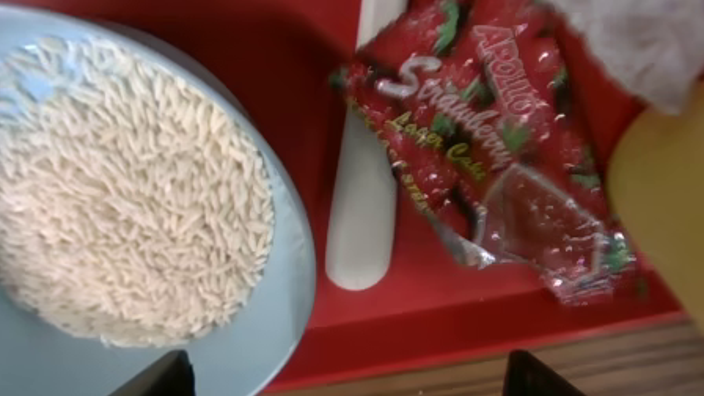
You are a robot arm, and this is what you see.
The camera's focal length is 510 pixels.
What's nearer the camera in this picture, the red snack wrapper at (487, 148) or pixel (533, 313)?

That would be the red snack wrapper at (487, 148).

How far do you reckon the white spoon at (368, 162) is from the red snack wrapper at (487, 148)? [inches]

About 1.4 inches.

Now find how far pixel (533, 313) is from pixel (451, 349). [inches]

1.3 inches or so.

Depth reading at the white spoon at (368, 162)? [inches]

Roughly 6.2 inches from the viewpoint.

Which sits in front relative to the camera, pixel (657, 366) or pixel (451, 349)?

Pretty sure it's pixel (451, 349).

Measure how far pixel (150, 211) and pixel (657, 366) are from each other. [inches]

That's roughly 9.0 inches.

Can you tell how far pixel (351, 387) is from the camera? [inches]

8.3 inches or so.

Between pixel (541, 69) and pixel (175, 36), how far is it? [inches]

Roughly 3.9 inches in a straight line.

